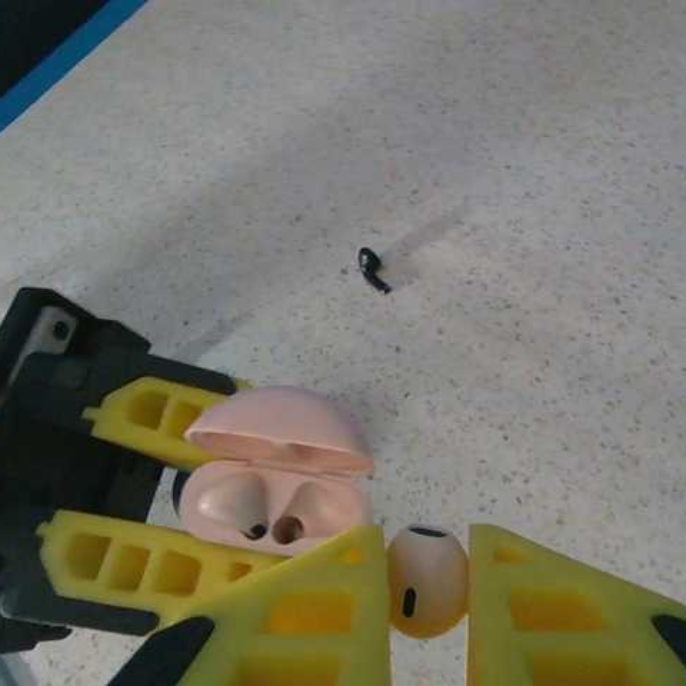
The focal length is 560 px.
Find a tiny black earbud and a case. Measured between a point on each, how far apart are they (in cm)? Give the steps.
Tiny black earbud: at (373, 269), depth ≈ 34.9 cm
Case: at (269, 500), depth ≈ 14.0 cm
Offset in the image plane ≈ 8.8 cm
Depth offset = 34.9 - 14.0 = 20.9 cm
Total distance = sqrt(offset in the image plane^2 + depth offset^2) = sqrt(8.8^2 + 20.9^2) = 22.7 cm
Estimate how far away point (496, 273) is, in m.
0.330
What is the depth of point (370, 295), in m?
0.347
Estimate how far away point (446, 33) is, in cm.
44.4
